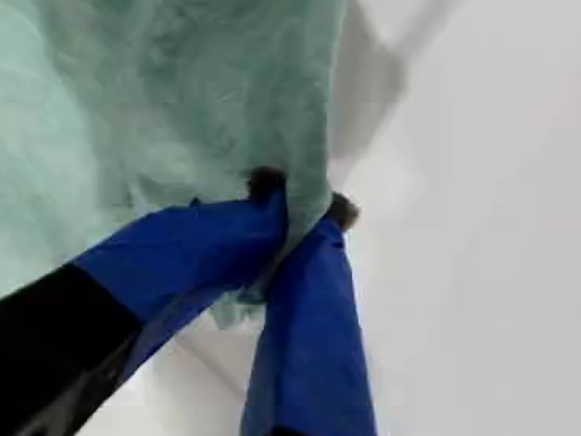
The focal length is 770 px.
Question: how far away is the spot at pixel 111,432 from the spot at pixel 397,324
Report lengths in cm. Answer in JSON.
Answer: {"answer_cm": 13.3}

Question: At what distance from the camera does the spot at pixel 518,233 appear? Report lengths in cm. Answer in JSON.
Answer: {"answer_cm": 23.9}

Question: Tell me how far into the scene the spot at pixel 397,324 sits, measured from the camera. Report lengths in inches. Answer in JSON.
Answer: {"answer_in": 10.3}

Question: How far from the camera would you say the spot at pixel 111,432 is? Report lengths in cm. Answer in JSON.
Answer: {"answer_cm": 31.5}

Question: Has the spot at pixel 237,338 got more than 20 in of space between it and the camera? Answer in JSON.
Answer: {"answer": false}

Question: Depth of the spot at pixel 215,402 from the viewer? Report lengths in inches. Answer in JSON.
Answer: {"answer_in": 11.6}

